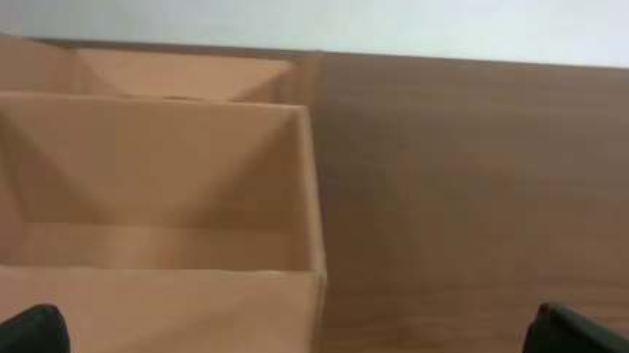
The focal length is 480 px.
The camera's distance to the spot at pixel (421, 136) comes out to 18 inches.
The range from the camera to the spot at pixel (376, 97) is 20 inches.
Going straight from the spot at pixel (182, 78) to the spot at pixel (376, 97) covers 8 inches.
The camera's distance to the spot at pixel (182, 78) is greater than its distance to the spot at pixel (499, 286) by 4 inches.
Seen from the camera, the spot at pixel (220, 188) lies at a depth of 13 inches.
